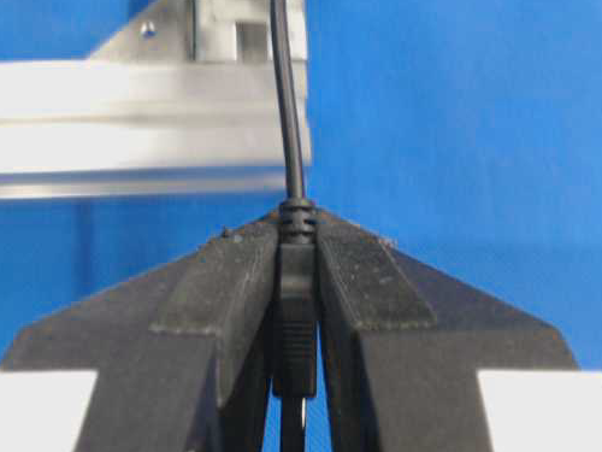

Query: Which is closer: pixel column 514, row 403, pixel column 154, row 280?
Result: pixel column 514, row 403
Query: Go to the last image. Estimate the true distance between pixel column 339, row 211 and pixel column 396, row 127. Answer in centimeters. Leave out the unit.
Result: 3.3
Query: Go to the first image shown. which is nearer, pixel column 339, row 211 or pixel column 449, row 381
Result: pixel column 449, row 381
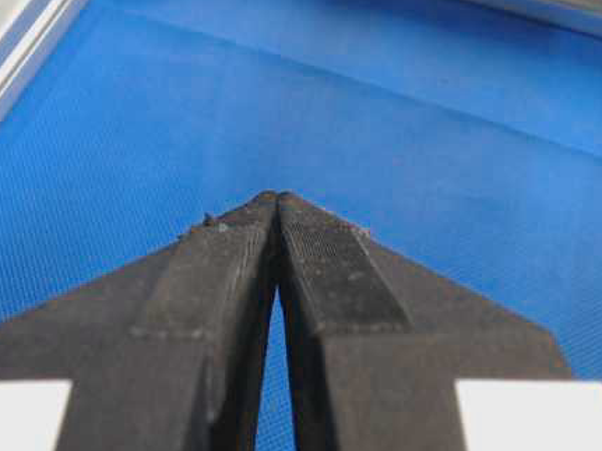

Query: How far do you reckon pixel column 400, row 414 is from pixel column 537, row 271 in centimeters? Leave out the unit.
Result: 19.6
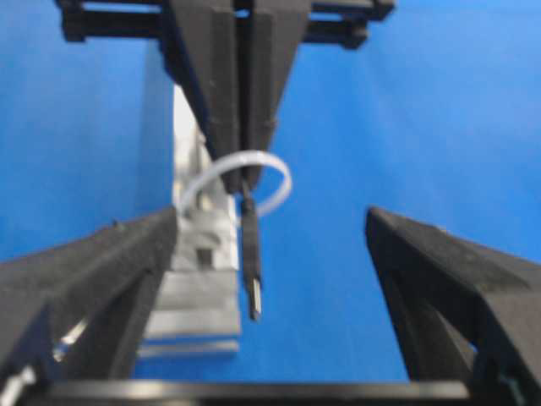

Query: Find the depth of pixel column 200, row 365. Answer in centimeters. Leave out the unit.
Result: 24.2
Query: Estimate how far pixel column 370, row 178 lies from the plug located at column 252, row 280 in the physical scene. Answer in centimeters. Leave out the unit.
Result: 14.4
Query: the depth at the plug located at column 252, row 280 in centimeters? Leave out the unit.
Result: 19.8
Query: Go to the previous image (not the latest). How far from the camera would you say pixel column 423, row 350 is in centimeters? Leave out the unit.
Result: 7.7
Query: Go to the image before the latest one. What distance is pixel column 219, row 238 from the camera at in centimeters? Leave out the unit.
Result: 11.7
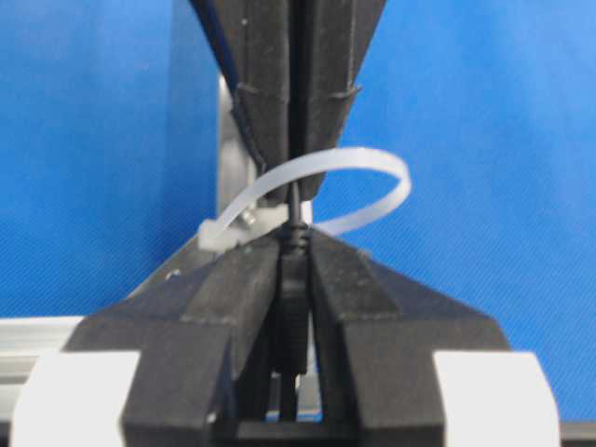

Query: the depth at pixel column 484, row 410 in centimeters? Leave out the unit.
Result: 6.2
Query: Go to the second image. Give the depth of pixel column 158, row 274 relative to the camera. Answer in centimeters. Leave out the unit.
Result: 9.9
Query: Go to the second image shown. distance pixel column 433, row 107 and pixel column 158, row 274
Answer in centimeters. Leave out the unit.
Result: 20.4
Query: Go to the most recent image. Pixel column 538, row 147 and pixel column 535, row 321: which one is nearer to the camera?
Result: pixel column 535, row 321
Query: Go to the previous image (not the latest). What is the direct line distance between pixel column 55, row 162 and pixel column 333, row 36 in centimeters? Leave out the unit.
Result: 16.7
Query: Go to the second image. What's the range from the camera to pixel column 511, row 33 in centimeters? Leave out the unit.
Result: 31.3
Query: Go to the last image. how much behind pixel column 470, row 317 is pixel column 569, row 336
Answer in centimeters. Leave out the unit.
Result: 12.6
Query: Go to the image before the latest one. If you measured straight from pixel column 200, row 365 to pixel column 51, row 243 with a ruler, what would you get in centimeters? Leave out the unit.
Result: 9.9
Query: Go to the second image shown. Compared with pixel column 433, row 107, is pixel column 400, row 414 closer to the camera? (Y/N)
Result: Y.
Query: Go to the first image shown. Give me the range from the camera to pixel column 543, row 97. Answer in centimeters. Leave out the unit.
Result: 23.7
